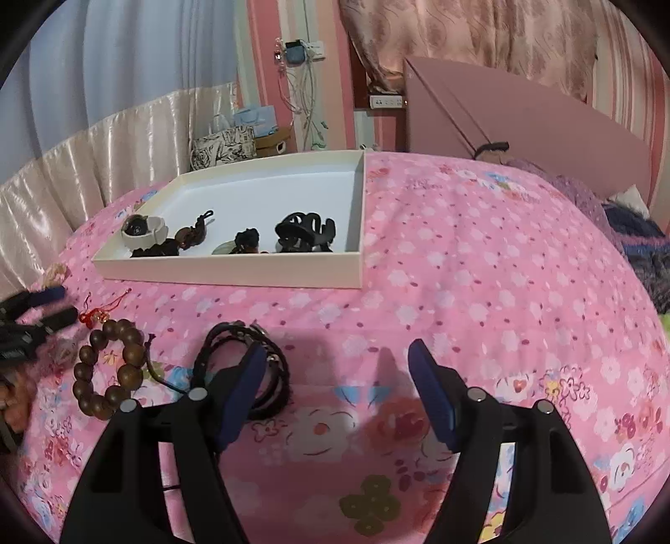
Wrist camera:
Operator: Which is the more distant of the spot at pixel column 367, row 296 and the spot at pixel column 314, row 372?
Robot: The spot at pixel column 367, row 296
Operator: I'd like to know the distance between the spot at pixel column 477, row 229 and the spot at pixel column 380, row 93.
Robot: Around 105.3 cm
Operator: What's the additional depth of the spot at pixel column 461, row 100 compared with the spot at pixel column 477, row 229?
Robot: Around 58.8 cm
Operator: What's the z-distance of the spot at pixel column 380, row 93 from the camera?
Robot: Around 93.8 cm
